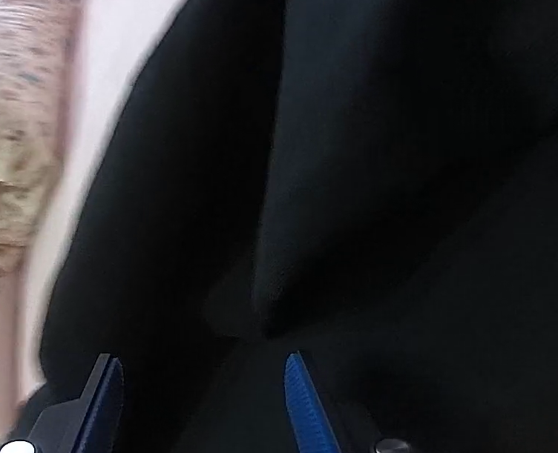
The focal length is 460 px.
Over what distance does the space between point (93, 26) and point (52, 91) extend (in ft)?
0.523

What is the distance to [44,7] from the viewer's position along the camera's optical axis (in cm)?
80.9

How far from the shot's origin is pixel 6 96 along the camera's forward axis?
58.6 centimetres

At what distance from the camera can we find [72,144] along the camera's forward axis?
0.642 meters

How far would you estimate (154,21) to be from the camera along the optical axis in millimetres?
420

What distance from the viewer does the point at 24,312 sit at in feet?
2.475

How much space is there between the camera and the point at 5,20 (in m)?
0.713

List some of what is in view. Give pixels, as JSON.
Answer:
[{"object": "pants", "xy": [464, 136]}]

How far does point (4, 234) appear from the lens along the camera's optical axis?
726 mm

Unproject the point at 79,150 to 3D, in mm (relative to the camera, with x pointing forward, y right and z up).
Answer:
(588, -274, 109)

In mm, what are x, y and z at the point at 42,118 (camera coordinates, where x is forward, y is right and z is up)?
(619, -355, 171)

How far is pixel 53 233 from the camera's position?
63.3cm
